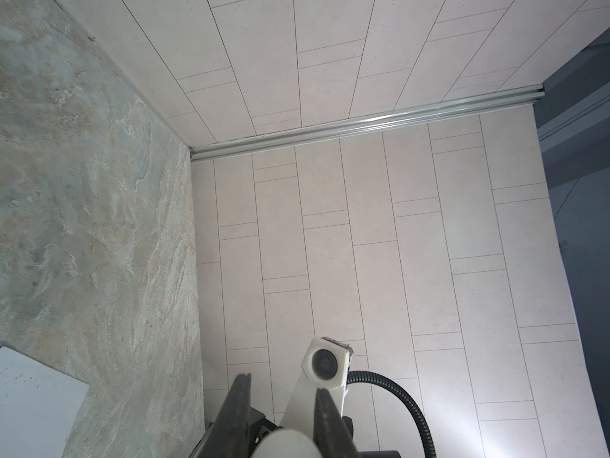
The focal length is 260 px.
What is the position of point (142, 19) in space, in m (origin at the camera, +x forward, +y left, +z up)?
(0.400, 0.263, 0.315)

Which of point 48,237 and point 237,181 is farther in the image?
point 237,181

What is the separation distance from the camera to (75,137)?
328 millimetres

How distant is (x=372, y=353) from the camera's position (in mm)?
689

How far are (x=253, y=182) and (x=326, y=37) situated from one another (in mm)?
387

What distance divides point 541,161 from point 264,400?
0.946 m

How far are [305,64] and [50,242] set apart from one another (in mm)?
529

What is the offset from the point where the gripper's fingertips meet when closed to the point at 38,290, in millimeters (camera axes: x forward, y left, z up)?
(158, 286, -7)

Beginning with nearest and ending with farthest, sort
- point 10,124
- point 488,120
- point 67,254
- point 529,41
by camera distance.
point 10,124
point 67,254
point 529,41
point 488,120

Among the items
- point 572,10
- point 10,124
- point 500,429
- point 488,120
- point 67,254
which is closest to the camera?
point 10,124

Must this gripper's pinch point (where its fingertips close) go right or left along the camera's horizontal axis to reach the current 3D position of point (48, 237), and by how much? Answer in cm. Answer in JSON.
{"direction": "left", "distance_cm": 29.3}

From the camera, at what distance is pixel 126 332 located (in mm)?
371

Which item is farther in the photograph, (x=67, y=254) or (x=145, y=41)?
(x=145, y=41)

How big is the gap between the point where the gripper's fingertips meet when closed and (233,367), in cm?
69.5

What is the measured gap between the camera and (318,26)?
0.477 metres

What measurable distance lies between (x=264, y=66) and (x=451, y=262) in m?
0.640

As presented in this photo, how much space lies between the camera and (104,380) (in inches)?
12.48

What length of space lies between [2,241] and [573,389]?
109.8 cm

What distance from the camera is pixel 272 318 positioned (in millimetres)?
705

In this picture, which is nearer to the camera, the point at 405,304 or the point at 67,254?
the point at 67,254

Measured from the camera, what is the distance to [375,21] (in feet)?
1.614

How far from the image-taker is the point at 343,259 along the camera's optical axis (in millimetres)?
729

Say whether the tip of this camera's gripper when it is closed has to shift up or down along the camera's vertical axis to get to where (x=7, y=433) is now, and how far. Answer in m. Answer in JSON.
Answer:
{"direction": "down", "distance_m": 0.125}

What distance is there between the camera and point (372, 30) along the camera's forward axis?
0.509 meters

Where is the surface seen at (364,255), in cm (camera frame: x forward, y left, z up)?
(73.0, -16.0, -7.3)

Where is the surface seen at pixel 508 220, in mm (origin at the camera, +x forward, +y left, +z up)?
(741, -523, 17)

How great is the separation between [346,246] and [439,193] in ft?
0.927
